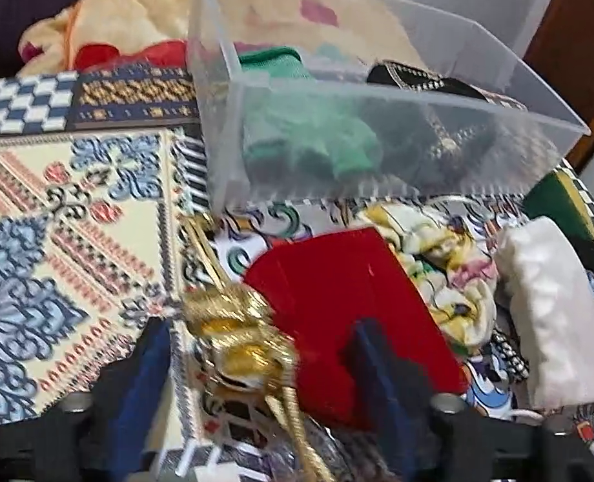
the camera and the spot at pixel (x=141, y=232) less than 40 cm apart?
Yep
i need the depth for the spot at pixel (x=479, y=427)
Maybe 6.9 cm.
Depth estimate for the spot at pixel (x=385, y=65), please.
It's about 27.3 cm away.
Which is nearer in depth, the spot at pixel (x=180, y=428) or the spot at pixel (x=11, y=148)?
The spot at pixel (x=180, y=428).
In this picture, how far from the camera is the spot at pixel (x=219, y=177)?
The depth is 17.0 cm.
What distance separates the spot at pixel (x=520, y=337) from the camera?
Around 16.8 cm.
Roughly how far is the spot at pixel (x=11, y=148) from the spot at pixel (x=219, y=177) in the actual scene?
13.3 cm
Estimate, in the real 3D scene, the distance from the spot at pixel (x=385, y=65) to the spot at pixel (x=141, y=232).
approx 21.4 cm
